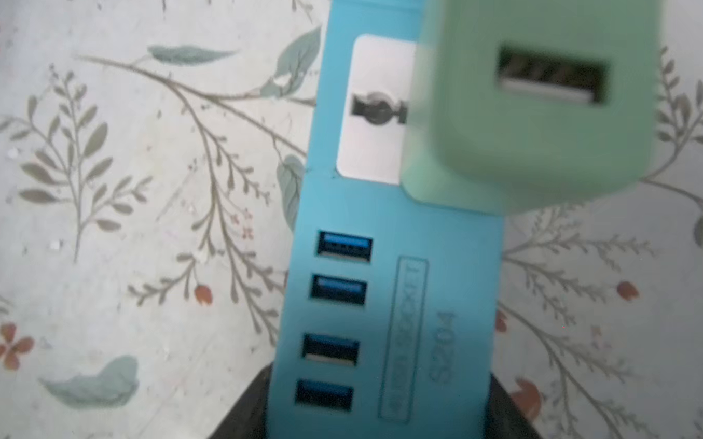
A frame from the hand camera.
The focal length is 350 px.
Quick one: depth of pixel (701,66), in centimetres? Format: JSON
Answer: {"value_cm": 11.0}
Estimate how far from the lens pixel (281,166) is. Answer in centimetres. Format: JSON
Answer: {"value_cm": 11.5}
Would you say pixel (702,207) or pixel (501,438) is farther from the camera? Format: JSON
Answer: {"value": "pixel (702,207)"}
Estimate the distance that separates pixel (224,349) and pixel (160,0). Answer in centimetres. Format: JSON
Answer: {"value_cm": 10.9}
Estimate how far from the lens pixel (41,358) is. Answer in centimetres. Format: JSON
Answer: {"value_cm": 11.6}
Please estimate how far pixel (701,66) lies from pixel (501,438). Answer in centimetres. Format: JSON
Answer: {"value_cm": 13.5}
Find the depth of pixel (224,349). Answer in centimetres. Format: JSON
Answer: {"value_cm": 11.4}
Tell me the distance from the viewpoint to pixel (160,0). Answer in centimetres. Format: JSON
Answer: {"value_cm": 11.7}
